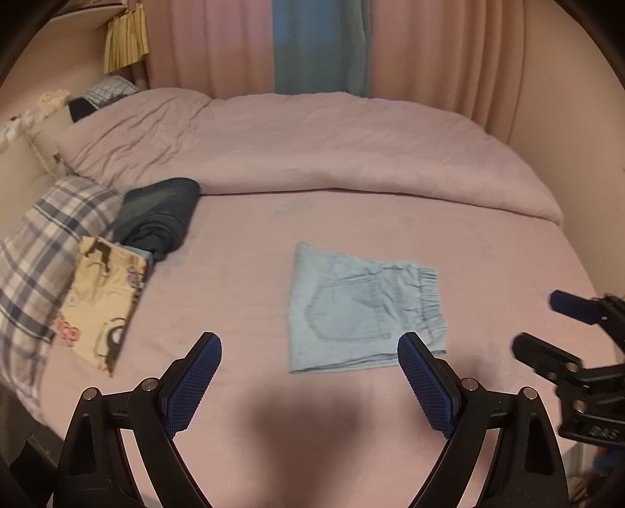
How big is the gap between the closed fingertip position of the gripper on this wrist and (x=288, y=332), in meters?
0.200

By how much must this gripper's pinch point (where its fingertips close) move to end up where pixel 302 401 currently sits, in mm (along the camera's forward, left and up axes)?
(126, 10, -130)

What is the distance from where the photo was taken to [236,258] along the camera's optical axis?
1.344 ft

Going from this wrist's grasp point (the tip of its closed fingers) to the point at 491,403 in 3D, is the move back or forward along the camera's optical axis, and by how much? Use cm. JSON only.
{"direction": "back", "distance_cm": 7.8}

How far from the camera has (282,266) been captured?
39.7cm

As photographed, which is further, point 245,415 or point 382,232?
point 382,232

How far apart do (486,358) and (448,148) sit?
58.5 cm

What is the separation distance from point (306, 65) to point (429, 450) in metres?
1.317

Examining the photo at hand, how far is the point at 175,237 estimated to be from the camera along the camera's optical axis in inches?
16.02

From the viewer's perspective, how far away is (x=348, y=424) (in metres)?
0.234

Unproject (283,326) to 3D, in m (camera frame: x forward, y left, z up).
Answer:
(0.326, 0.039, -0.087)

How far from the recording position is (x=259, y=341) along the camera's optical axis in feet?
1.018

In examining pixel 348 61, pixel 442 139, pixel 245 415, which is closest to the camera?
pixel 245 415

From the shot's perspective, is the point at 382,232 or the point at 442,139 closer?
the point at 382,232

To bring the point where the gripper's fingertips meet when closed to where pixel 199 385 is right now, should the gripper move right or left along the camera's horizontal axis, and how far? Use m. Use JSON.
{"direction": "left", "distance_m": 0.046}

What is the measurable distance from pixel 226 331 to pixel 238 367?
0.059m

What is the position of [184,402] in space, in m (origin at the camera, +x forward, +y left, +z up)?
(0.069, 0.047, -0.051)

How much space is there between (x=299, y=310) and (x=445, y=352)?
0.215m

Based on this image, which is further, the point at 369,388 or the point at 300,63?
the point at 300,63

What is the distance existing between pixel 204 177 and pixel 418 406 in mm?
608

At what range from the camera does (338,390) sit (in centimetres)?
26.4

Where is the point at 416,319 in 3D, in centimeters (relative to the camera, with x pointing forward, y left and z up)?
(29.4, -14.2, -7.4)

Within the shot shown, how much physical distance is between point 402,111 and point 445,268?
719 millimetres

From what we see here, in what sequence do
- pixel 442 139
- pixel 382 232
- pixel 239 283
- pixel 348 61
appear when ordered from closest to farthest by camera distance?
pixel 239 283
pixel 382 232
pixel 442 139
pixel 348 61

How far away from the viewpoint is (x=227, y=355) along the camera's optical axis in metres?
0.295

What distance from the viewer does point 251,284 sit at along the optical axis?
14.70 inches

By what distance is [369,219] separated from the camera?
1.538 ft
